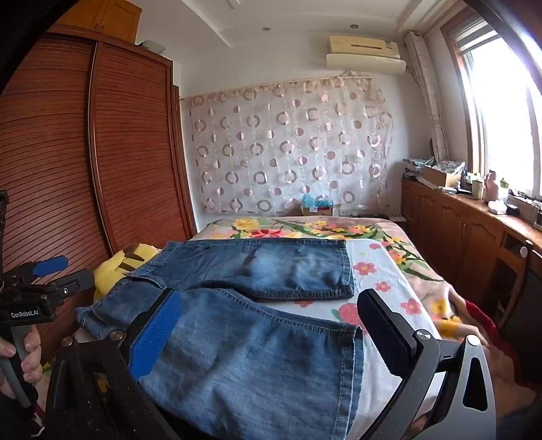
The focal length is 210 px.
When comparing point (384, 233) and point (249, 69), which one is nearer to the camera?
point (384, 233)

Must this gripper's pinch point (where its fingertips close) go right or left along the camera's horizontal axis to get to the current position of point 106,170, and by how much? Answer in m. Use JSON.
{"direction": "left", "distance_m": 0.747}

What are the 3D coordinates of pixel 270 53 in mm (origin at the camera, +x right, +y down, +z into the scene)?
(19, -1353, 1189)

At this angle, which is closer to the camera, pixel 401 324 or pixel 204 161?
pixel 401 324

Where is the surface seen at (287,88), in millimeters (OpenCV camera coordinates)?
(138, -1023, 1260)

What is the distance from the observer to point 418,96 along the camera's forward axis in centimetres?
101.0

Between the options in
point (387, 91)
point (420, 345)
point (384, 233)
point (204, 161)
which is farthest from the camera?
point (204, 161)

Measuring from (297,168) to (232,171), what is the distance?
0.514m

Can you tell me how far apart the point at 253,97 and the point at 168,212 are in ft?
3.330

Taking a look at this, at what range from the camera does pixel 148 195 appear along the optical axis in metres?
1.050

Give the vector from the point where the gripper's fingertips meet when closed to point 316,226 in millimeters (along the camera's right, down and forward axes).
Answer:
(201, -58, 740)

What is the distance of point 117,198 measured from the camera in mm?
831

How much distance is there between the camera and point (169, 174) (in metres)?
1.224

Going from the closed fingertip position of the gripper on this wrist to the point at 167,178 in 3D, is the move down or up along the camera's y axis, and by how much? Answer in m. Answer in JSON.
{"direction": "up", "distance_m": 0.373}

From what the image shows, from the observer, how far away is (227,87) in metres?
1.360

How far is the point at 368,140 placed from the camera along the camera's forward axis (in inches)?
49.37

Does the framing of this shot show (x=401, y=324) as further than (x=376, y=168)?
No

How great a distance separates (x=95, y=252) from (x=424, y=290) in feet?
3.755

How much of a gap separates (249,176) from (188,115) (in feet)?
2.493

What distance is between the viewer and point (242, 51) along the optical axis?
3.983ft

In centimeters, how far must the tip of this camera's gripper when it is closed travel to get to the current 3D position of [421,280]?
46.8

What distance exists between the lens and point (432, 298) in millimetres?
336

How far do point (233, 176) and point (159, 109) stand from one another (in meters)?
0.776

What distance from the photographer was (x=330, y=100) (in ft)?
4.001

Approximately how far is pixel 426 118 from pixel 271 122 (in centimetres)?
117.4

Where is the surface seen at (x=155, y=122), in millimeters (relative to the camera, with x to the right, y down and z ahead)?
(-679, -664, 1035)

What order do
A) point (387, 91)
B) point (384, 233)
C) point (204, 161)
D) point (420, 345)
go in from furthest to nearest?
1. point (204, 161)
2. point (387, 91)
3. point (384, 233)
4. point (420, 345)
